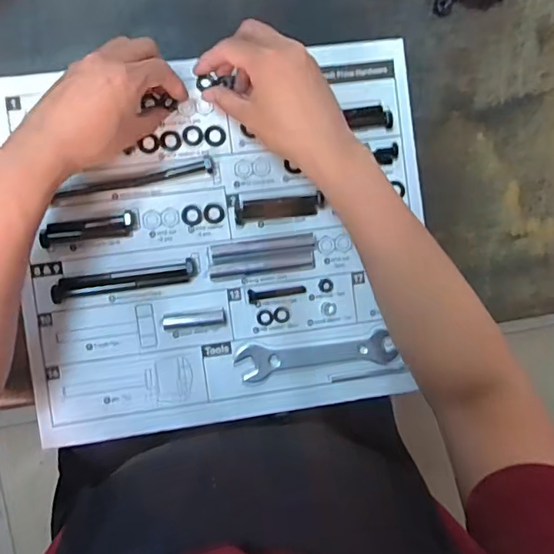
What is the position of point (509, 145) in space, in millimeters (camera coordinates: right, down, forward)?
(228, -129, 512)

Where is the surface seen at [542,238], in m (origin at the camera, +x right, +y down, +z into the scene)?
(0.264, -0.038, 0.518)

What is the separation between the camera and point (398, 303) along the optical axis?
1.373ft

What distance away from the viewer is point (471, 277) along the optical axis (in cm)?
51.1

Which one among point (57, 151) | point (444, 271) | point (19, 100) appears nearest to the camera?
point (57, 151)

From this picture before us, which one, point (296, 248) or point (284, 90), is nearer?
point (284, 90)

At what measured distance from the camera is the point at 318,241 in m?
0.49

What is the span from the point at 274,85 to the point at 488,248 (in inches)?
10.60

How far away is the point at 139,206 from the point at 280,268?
5.60 inches

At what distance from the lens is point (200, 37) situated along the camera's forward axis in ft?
1.60

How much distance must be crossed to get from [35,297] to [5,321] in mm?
90

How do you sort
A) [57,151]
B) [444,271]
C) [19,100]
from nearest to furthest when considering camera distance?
[57,151] < [444,271] < [19,100]

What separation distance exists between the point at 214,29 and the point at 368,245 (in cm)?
25.5

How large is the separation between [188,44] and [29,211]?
228 millimetres

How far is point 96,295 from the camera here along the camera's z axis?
0.48 m

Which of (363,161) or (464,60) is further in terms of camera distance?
(464,60)

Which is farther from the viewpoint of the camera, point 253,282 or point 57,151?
point 253,282

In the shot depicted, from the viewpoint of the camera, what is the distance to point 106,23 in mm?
481

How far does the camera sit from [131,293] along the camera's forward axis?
48.0cm

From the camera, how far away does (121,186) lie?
0.48 meters

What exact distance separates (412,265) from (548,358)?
1.24 m

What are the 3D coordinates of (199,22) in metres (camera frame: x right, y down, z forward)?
(-0.072, -0.237, 0.486)

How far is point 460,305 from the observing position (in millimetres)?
403
